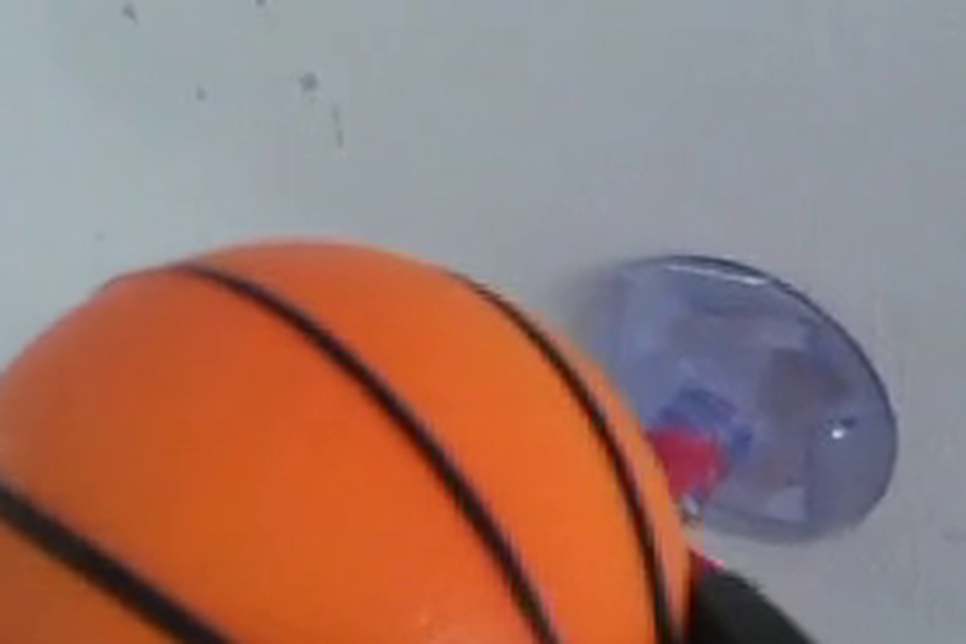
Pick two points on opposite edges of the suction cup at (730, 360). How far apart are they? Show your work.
Physical size: about 4.3 cm
Edges: (667, 256), (837, 534)
Apparent size = sqrt((837 - 667)^2 + (534 - 256)^2) = 326 px
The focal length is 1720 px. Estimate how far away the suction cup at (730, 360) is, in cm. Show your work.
Depth = focal length * physical size / apparent size = 1720 * 4.3 / 326 = 22.7 cm
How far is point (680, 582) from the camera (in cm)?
11.2
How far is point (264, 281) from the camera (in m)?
0.113
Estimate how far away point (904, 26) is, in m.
0.186
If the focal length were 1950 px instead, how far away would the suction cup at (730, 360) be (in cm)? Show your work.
Depth = focal length * physical size / apparent size = 1950 * 4.3 / 326 = 25.7 cm
